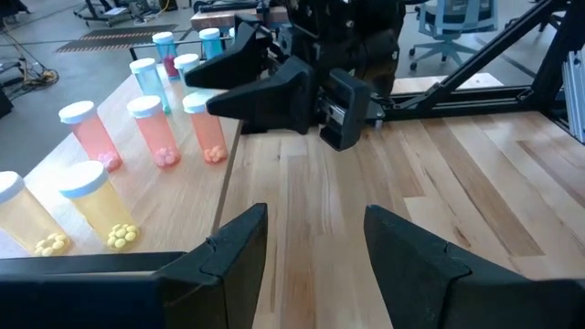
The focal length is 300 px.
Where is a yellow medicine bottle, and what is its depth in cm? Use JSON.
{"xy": [86, 187], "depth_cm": 16.8}
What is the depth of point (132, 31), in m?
4.35
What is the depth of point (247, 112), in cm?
22.5
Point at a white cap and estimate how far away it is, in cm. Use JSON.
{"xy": [76, 112], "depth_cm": 23.8}
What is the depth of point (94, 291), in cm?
3.4
